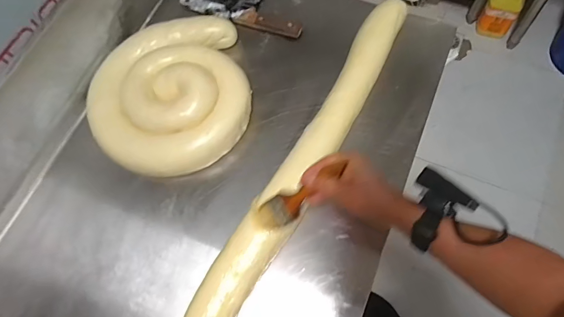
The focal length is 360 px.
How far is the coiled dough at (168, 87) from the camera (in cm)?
64.0
